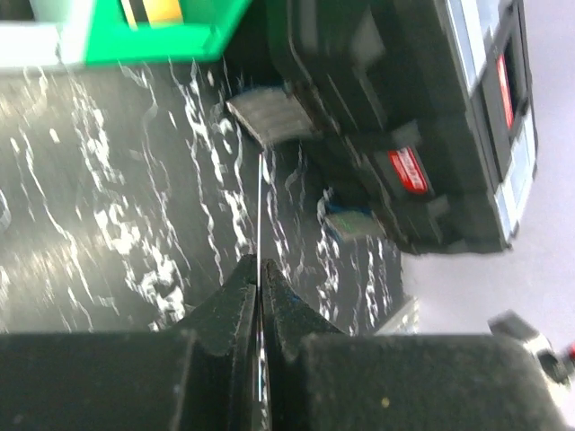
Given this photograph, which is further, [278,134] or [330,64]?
[278,134]

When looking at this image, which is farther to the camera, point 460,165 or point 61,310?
point 460,165

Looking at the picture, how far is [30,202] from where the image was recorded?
26.9 centimetres

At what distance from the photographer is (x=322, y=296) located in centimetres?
57.9

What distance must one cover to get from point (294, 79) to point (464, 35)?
0.420ft

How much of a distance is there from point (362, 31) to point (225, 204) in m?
0.215

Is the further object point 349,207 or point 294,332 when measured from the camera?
point 349,207

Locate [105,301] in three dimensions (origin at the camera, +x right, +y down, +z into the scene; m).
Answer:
(-0.156, 0.074, 0.323)

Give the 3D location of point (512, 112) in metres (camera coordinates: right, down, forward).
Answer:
(0.237, -0.108, 0.422)

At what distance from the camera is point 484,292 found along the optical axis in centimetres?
74.1

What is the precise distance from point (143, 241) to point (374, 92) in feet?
0.776

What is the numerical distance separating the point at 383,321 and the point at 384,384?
765mm

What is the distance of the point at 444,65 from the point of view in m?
0.283

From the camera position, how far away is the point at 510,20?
362 mm

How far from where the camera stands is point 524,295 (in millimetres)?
695

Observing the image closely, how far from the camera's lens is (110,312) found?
327 millimetres

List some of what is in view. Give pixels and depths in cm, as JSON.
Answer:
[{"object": "thin pale card", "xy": [259, 206], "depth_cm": 44.9}]

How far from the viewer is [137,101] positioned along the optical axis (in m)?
0.319
